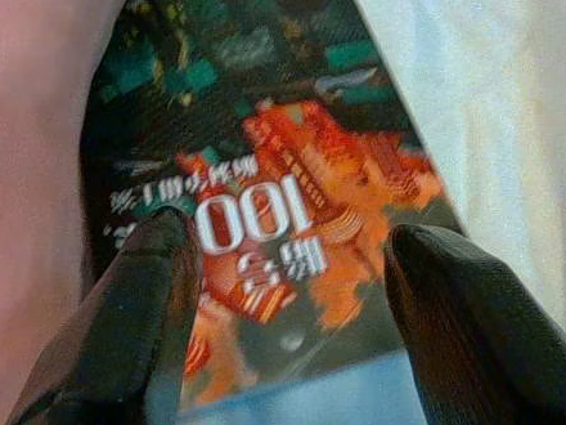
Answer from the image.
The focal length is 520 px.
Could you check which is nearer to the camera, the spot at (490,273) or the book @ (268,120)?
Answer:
The spot at (490,273).
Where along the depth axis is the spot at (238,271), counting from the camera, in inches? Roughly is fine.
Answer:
Its depth is about 8 in.
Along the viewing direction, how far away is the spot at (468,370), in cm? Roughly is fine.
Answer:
7 cm, roughly.
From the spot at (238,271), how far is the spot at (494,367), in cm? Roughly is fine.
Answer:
Estimated: 14 cm.
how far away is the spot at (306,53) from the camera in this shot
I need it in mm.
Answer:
Roughly 240 mm from the viewpoint.
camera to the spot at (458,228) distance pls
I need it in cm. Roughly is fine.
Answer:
I'd say 21 cm.
